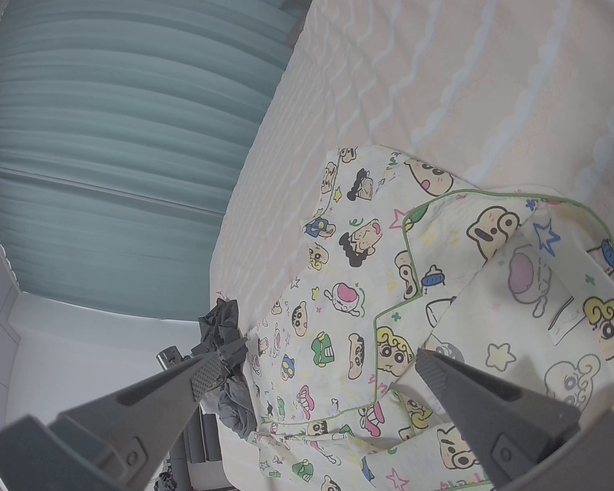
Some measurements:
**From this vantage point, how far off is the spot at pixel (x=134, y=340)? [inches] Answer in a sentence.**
The depth of the spot at pixel (x=134, y=340) is 73 inches.

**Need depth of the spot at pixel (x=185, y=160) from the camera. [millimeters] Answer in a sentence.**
The depth of the spot at pixel (x=185, y=160) is 1308 millimeters.

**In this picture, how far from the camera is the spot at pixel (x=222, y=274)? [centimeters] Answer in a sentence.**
The spot at pixel (x=222, y=274) is at a depth of 104 centimeters.

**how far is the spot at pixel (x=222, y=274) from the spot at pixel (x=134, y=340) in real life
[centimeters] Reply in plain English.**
Straight-line distance, the spot at pixel (x=134, y=340) to the spot at pixel (x=222, y=274): 197 centimeters.

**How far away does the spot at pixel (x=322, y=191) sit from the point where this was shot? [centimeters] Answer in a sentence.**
Looking through the camera, the spot at pixel (x=322, y=191) is about 34 centimeters away.

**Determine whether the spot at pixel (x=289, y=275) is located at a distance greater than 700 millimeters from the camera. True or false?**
False.

